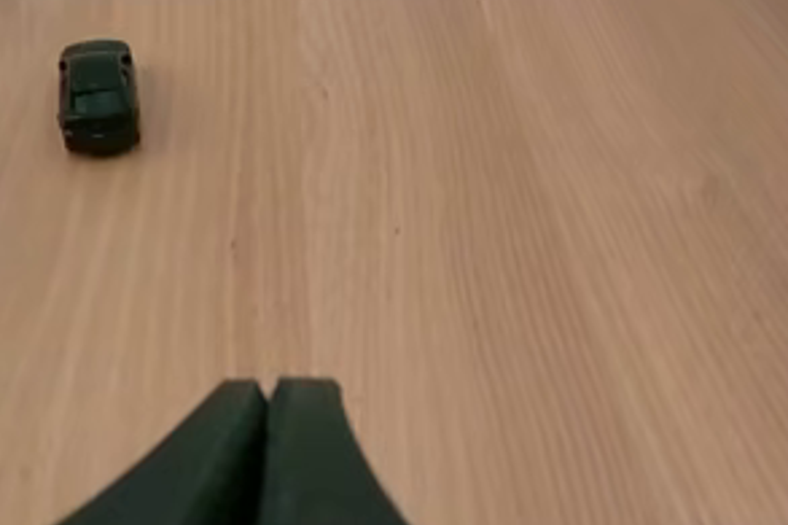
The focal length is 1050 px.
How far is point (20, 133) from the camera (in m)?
0.38
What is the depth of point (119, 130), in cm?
36.7
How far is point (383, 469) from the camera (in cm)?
26.5
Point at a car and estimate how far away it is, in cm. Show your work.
Location: (98, 68)
Endpoints: (60, 98), (135, 98)
Size in pixels = 135 - 60 = 75 px
Actual size ~ 2.7 cm
Depth = focal length * actual size / size in pixels = 1050 * 2.7 / 75 = 37.8 cm
